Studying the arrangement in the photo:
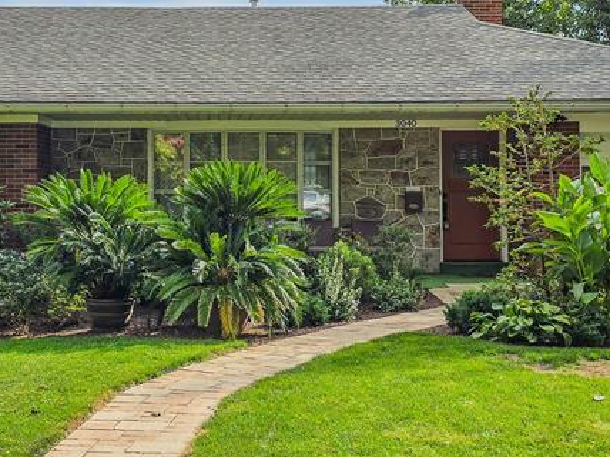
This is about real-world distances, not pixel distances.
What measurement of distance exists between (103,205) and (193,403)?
3.64 metres

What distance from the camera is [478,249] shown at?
12757mm

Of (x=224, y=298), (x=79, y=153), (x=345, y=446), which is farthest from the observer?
(x=79, y=153)

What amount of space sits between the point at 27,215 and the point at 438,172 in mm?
6728

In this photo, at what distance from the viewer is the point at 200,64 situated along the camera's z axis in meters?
11.9

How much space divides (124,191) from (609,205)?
16.7ft

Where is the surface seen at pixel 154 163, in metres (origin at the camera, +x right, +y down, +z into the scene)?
(-2.45, -1.07, 11.82)

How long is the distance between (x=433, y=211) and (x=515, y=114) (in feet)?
11.5

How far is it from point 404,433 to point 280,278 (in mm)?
3395

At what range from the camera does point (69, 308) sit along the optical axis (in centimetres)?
796

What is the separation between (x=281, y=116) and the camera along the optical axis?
1149cm

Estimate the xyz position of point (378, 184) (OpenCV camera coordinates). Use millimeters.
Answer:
(1137, -750, 12252)

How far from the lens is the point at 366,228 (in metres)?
12.2

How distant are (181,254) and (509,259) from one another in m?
4.65

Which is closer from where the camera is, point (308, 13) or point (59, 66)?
point (59, 66)

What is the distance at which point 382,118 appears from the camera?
11412 mm

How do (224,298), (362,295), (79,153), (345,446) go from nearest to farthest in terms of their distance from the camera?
1. (345,446)
2. (224,298)
3. (362,295)
4. (79,153)

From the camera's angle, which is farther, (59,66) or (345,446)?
(59,66)

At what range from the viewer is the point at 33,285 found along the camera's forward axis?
792cm

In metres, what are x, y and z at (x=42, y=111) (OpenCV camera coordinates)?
(-3.71, -1.65, 10.07)

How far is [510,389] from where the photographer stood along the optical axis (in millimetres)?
5798

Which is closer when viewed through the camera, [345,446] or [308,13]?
[345,446]

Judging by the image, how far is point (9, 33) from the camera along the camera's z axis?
12.9 meters
